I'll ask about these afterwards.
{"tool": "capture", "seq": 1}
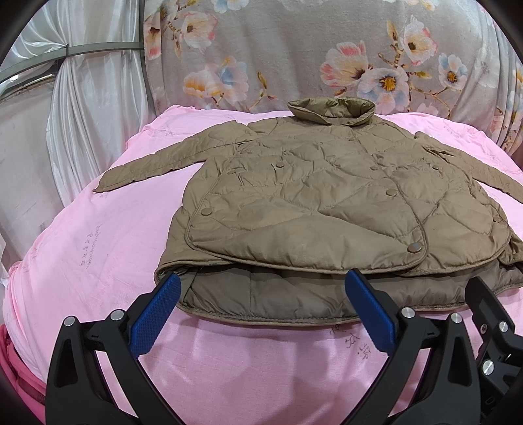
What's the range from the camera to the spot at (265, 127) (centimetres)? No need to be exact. 50 cm
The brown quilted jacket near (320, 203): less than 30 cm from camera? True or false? true
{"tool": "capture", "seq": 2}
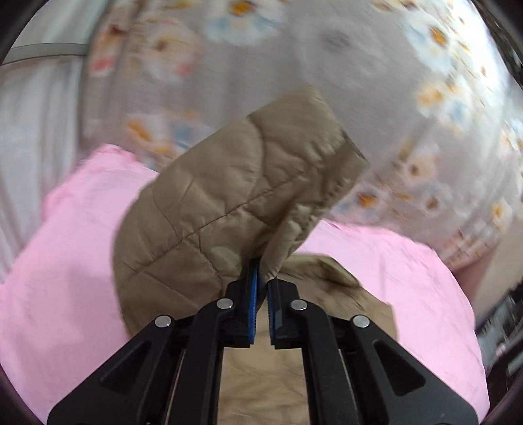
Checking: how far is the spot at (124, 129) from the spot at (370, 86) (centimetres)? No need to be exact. 69 cm
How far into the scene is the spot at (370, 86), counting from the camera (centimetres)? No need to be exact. 36 cm
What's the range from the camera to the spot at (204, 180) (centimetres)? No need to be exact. 12 cm
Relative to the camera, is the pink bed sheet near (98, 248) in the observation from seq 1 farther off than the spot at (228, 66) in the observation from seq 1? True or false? false
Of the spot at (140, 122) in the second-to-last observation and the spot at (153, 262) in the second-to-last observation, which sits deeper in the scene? the spot at (140, 122) in the second-to-last observation
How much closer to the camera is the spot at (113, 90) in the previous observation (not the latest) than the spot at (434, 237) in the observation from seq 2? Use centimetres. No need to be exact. 21 cm
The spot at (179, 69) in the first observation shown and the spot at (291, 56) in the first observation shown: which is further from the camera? the spot at (179, 69) in the first observation shown
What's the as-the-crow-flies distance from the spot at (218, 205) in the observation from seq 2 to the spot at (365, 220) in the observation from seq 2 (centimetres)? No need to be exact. 69 cm
